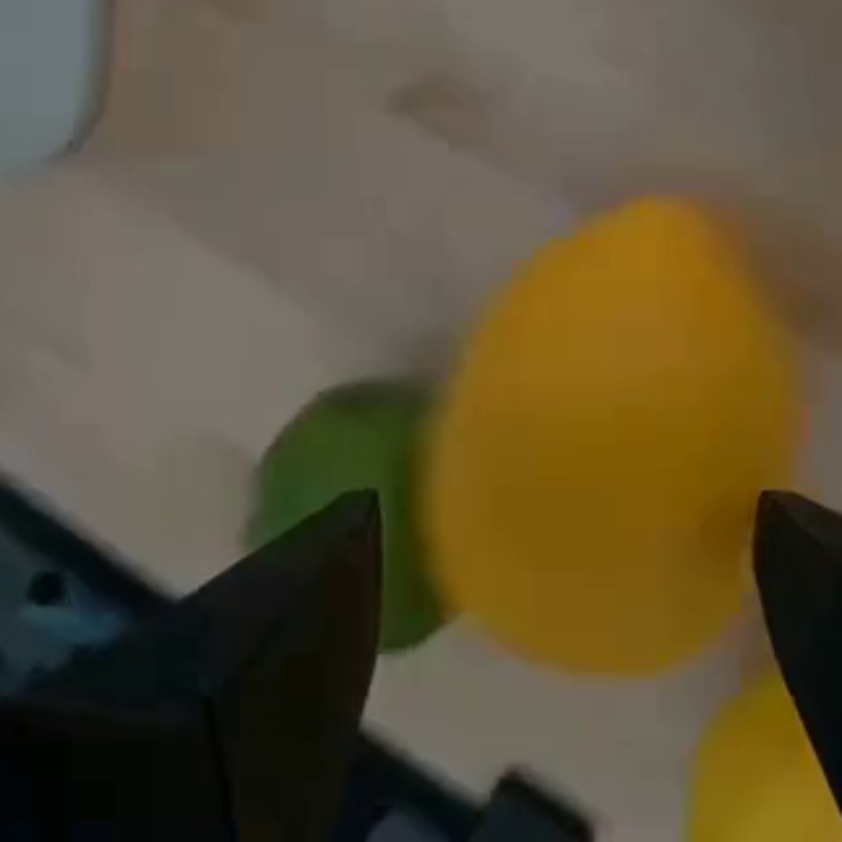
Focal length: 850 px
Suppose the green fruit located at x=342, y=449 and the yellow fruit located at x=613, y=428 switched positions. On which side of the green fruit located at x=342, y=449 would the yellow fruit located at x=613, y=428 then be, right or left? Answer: Left
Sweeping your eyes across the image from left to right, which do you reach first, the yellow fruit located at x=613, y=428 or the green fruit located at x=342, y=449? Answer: The green fruit
